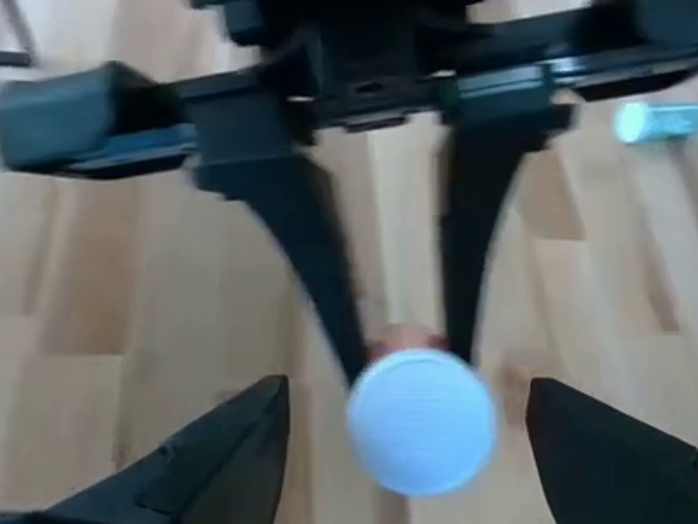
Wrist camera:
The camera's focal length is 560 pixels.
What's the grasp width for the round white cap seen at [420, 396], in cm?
2.9
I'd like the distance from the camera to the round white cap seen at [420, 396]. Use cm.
10.8
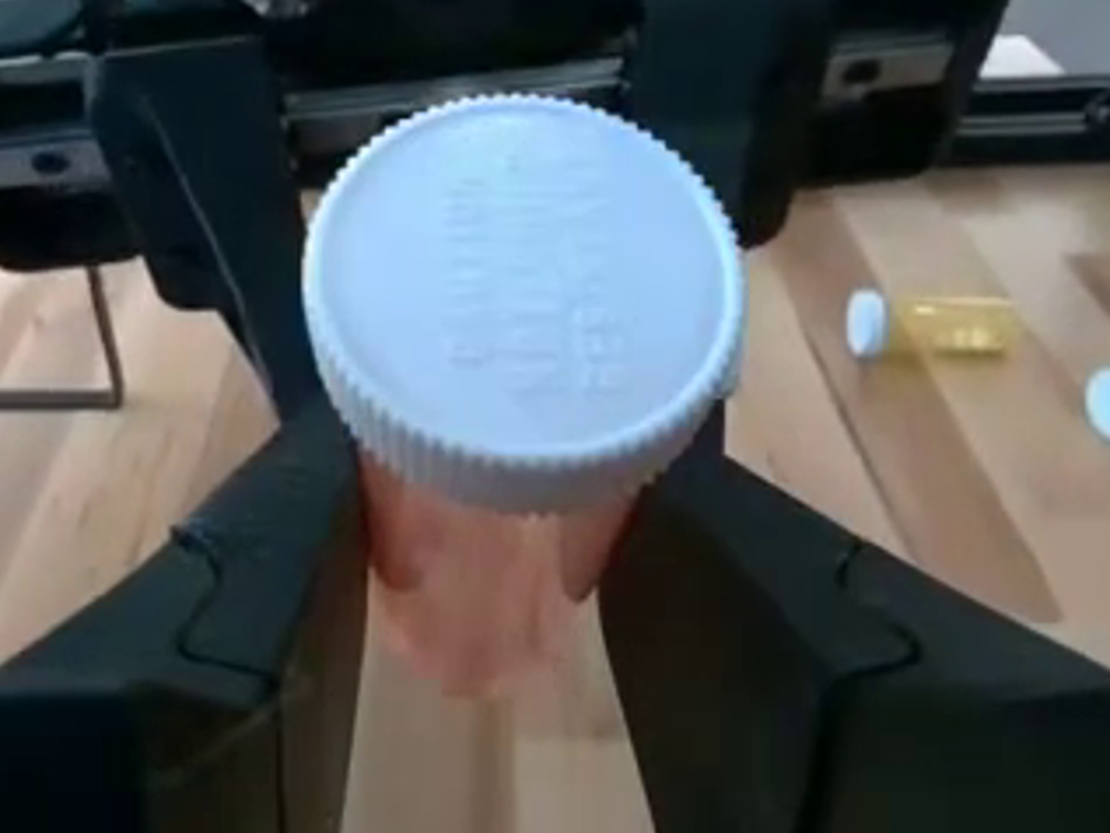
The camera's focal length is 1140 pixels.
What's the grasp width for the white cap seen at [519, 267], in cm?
2.6
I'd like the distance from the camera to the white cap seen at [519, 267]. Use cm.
6.8
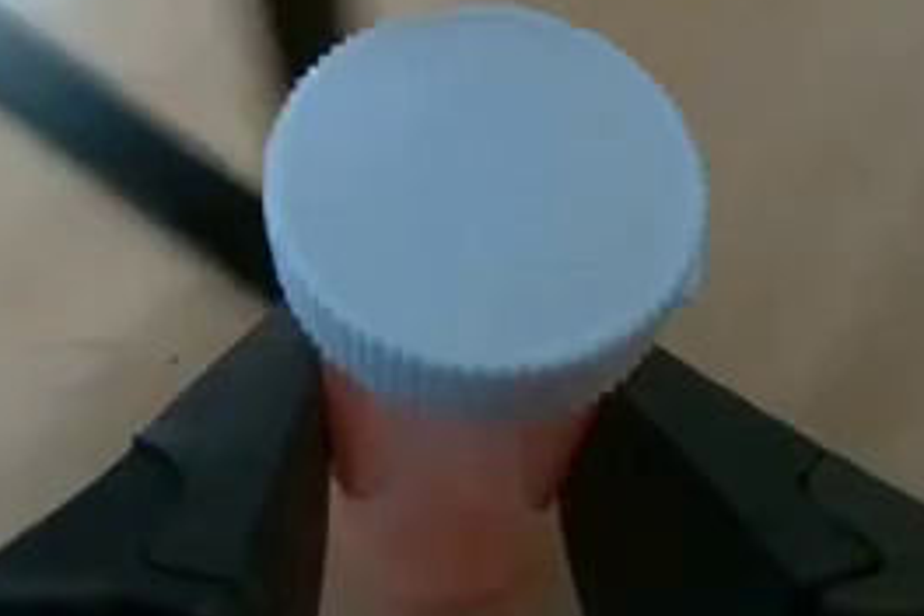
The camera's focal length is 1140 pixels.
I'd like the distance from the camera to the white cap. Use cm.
6.6
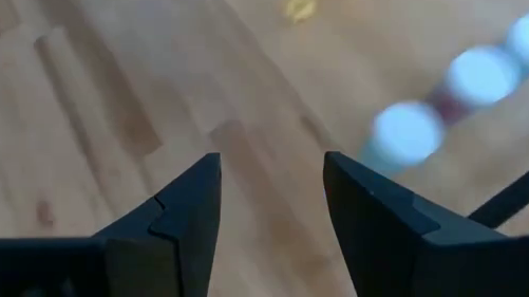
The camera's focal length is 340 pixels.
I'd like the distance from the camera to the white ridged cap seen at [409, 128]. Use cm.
14.9
